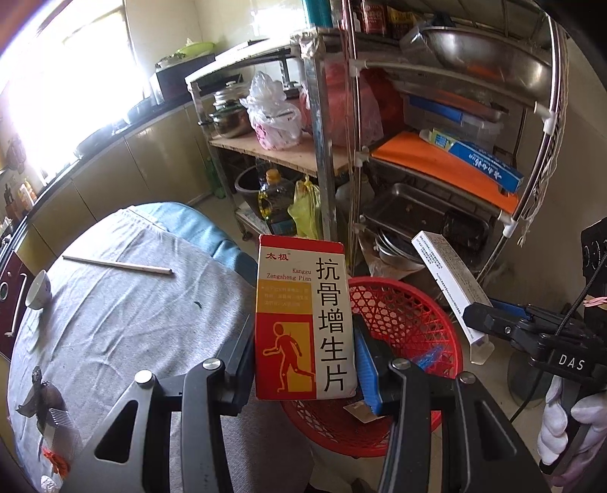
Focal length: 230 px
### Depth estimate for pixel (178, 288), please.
The depth is 29.0 centimeters.

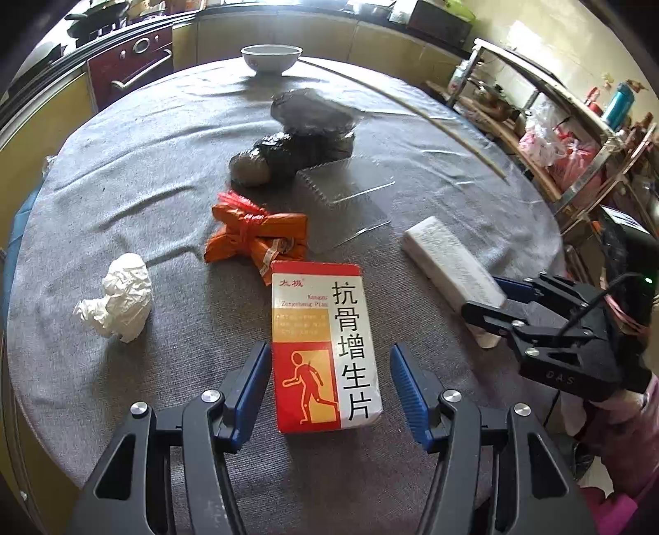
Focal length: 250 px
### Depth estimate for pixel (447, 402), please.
The depth is 6.9 centimeters.

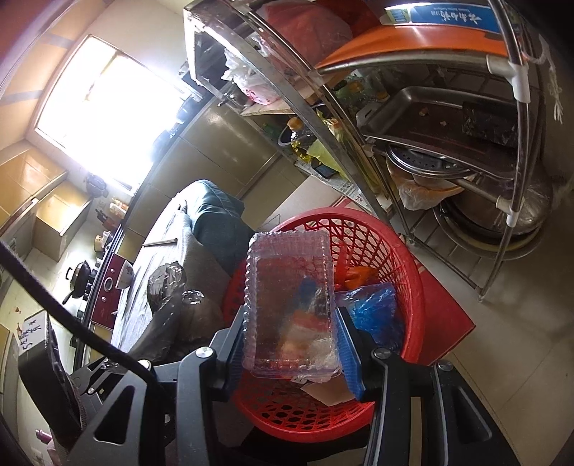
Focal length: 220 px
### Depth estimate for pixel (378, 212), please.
The depth is 57.9 centimeters.

